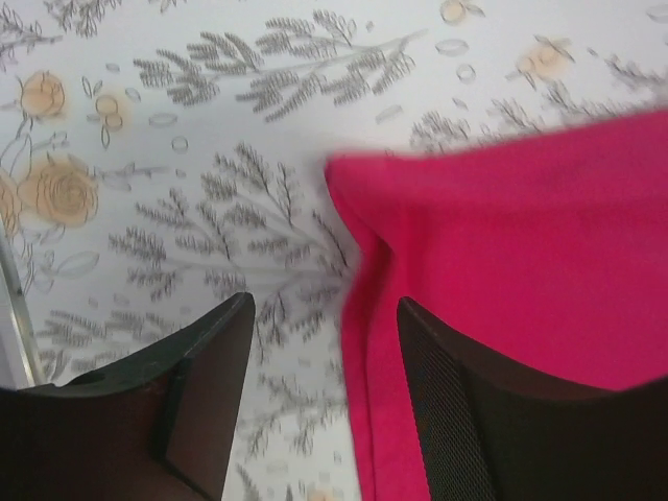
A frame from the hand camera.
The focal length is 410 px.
<question>How far must the jaws travel forward to reach the level of the cloth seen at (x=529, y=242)? Answer in m.</question>
<answer>0.032 m</answer>
<question>By how much, and which way, is the cloth off to the side of the gripper? Answer in m.</question>
<answer>0.087 m to the right</answer>
